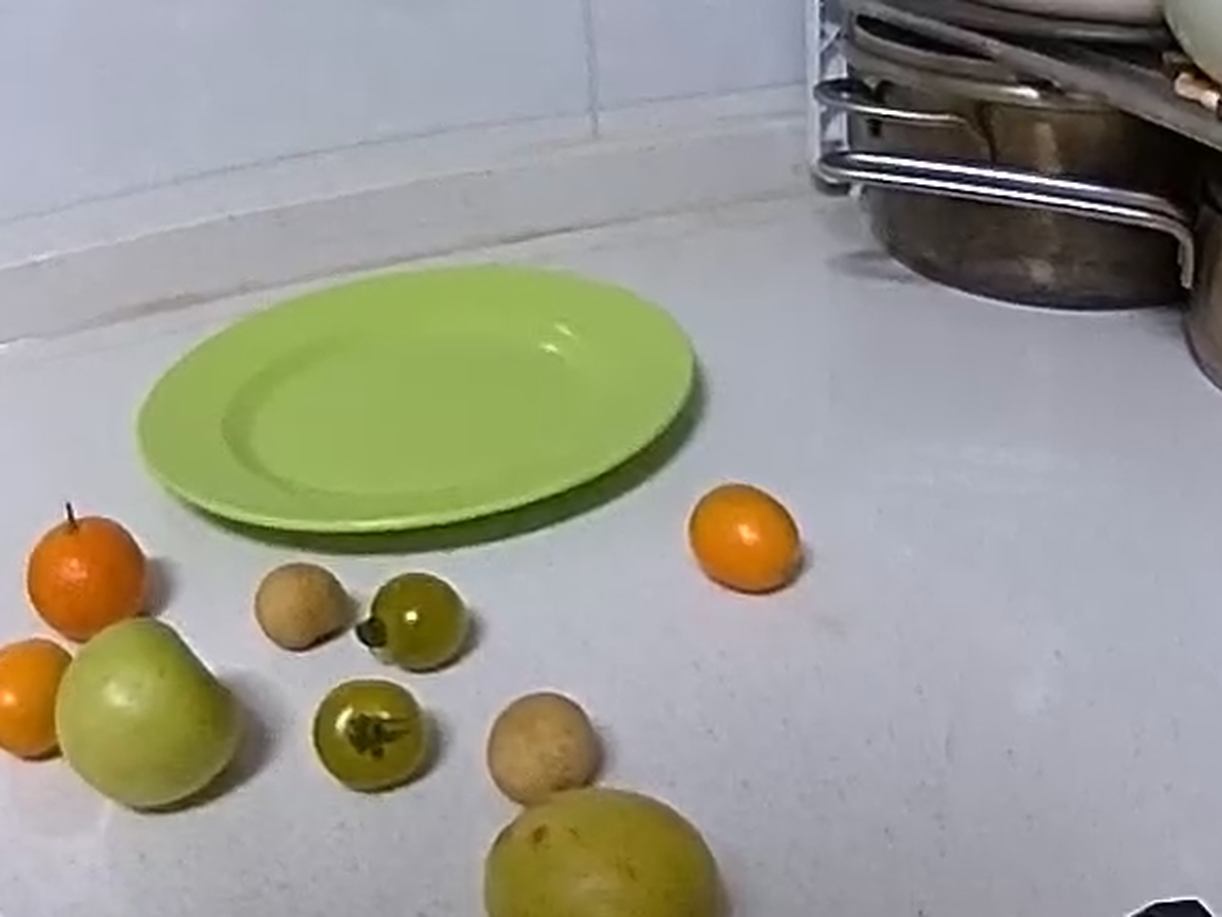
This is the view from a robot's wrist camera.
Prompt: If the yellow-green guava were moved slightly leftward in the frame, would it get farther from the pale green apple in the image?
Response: No.

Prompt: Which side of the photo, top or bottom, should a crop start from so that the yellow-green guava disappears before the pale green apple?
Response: Bottom.

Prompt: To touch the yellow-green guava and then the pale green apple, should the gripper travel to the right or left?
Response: Left.

